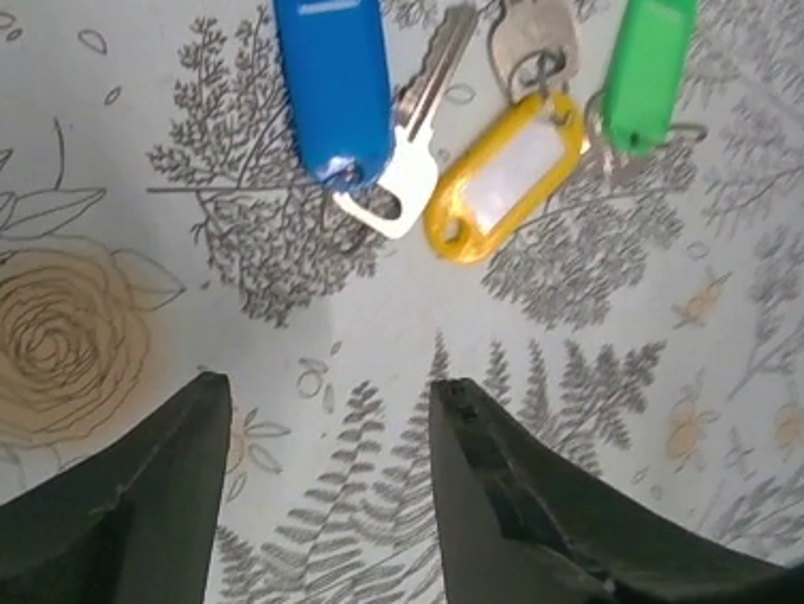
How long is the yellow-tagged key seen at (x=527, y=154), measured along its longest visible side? 49 mm
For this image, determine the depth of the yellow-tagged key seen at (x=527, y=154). 194 mm
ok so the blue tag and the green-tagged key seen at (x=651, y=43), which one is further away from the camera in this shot the green-tagged key
